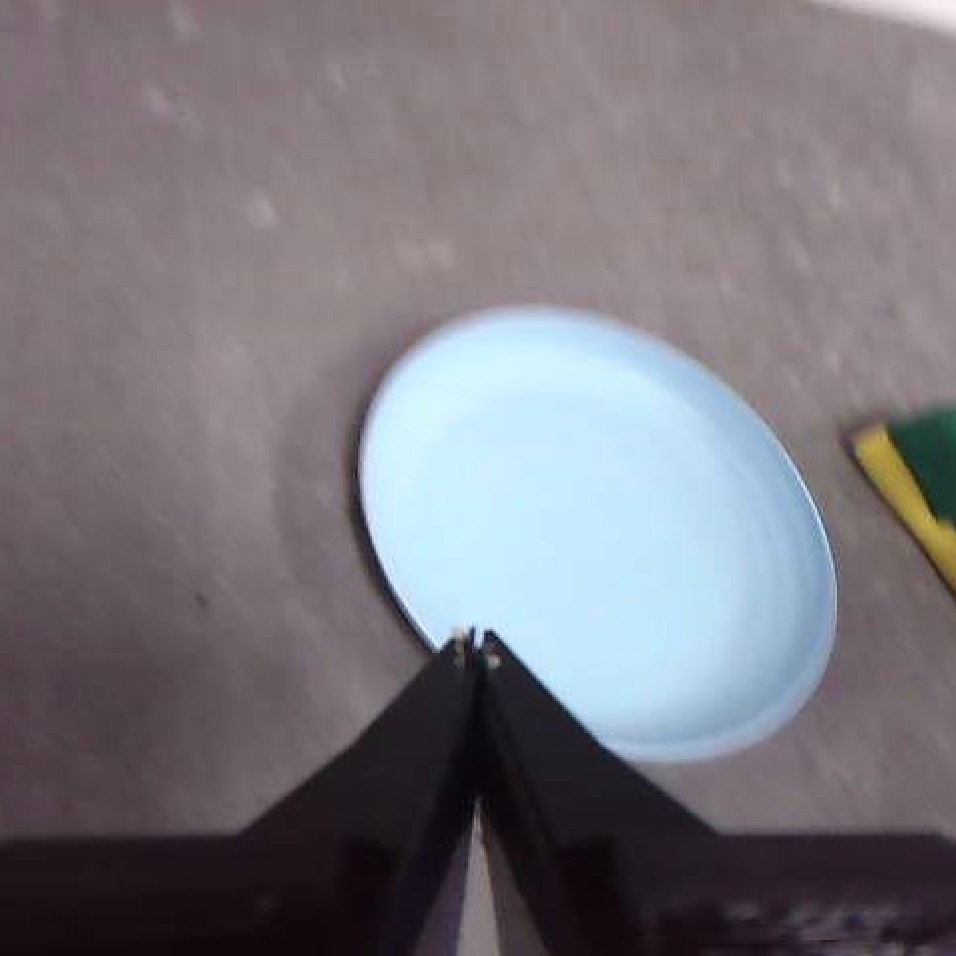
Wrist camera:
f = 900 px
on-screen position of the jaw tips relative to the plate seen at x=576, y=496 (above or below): below
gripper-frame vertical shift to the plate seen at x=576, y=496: down: 6.8 centimeters
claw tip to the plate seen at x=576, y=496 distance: 25.0 centimeters
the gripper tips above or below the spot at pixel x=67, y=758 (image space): above
